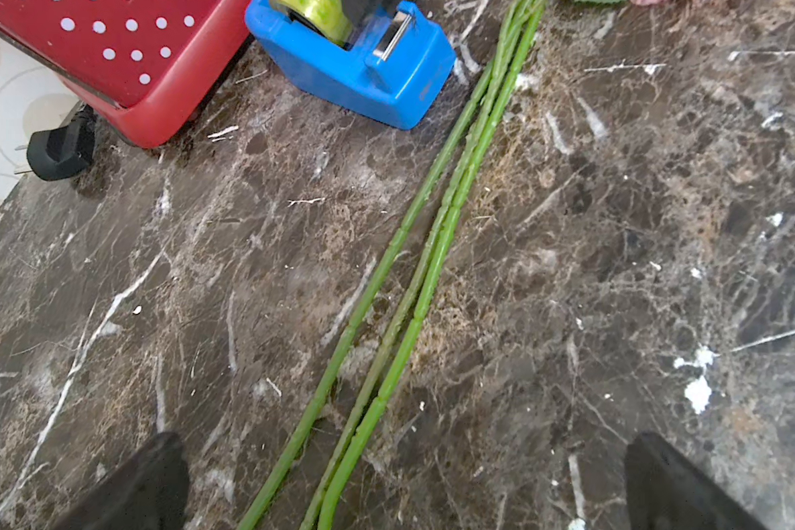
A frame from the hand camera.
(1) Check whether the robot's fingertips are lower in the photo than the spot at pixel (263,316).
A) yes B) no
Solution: A) yes
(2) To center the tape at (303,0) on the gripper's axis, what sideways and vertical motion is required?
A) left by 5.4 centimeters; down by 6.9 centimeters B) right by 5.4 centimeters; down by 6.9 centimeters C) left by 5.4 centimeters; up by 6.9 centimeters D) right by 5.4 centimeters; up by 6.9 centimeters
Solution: C) left by 5.4 centimeters; up by 6.9 centimeters
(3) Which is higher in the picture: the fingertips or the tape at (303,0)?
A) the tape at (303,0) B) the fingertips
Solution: A) the tape at (303,0)
